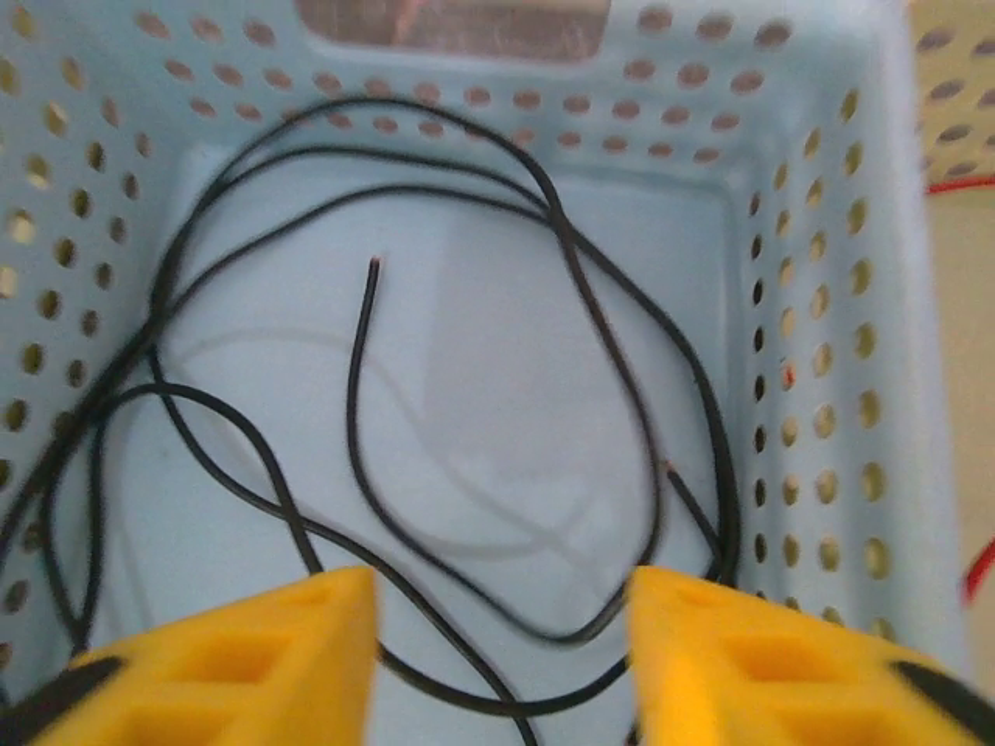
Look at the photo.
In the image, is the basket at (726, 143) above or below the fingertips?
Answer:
above
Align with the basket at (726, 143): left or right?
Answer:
right
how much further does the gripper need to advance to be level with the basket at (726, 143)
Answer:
12.7 centimetres
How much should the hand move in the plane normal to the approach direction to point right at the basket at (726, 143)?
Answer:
right 6.7 centimetres, up 5.3 centimetres
